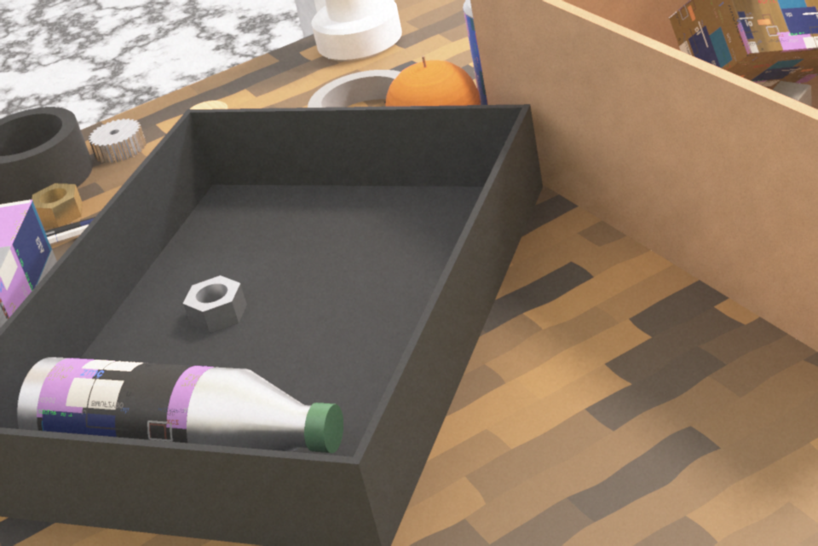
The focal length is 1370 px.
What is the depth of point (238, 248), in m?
1.094
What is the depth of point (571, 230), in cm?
103.1
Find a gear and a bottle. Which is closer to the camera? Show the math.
Gear: at (117, 141), depth: about 125.7 cm
Bottle: at (173, 405), depth: about 84.1 cm
Comparison: 84.1 < 125.7
Closer: bottle
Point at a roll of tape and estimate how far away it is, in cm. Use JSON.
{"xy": [43, 160], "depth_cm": 120.5}
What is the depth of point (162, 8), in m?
3.598
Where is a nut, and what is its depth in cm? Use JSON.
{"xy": [58, 205], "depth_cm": 117.4}
